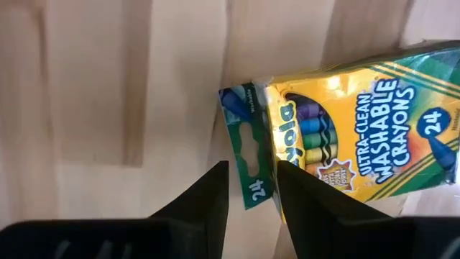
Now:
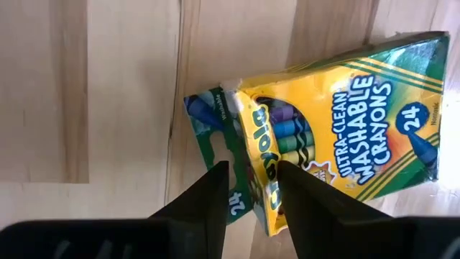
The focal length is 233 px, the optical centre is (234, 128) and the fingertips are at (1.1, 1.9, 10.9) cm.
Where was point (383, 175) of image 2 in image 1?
[401, 175]
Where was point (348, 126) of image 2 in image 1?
[370, 127]
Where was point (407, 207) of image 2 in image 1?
[429, 206]
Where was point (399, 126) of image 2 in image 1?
[420, 129]
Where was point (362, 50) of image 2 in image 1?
[388, 54]
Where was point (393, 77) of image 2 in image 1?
[416, 82]
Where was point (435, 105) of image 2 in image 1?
[457, 111]
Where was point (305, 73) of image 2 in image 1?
[332, 73]
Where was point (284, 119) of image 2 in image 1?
[310, 116]
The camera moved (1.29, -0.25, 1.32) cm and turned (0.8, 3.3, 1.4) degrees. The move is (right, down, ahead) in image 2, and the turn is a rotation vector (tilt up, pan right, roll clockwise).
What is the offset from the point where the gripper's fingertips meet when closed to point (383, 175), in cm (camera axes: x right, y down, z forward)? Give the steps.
Match in image 1: (401, 175)
Lens distortion: small
Without the rotation = (401, 175) rotated by (-0.8, -3.3, -1.4) degrees = (383, 173)
Shift in y = 173 − 175 = -2 px, too small to triangulate
Estimated depth ≈ 11.7 cm
Right of the camera = (x − centre x) × depth / focal length = (383 − 234) × 11.7 / 233 = 7.5 cm
Down from the camera = (y − centre y) × depth / focal length = (175 − 128) × 11.7 / 233 = 2.4 cm
From the fingertips = (right, down, depth) − fingertips = (7.5, 2.4, 11.7) − (1.1, 1.9, 10.9) = (6.4, 0.5, 0.8) cm
Would the fingertips close on that exact spot? no
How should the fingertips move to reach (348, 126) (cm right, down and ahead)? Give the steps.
Match in image 1: (370, 127)
Lens distortion: small
Without the rotation = (370, 127) rotated by (-0.8, -3.3, -1.4) degrees = (353, 127)
Shift in x = 353 − 348 = 5 px, too small to triangulate
Estimated depth ≈ 10.6 cm
Right of the camera = (x − centre x) × depth / focal length = (348 − 234) × 10.6 / 233 = 5.2 cm
Down from the camera = (y − centre y) × depth / focal length = (126 − 128) × 10.6 / 233 = -0.1 cm
From the fingertips = (right, down, depth) − fingertips = (5.2, -0.1, 10.6) − (1.1, 1.9, 10.9) = (4.1, -2.0, -0.3) cm
Would the fingertips close on that exact spot? no
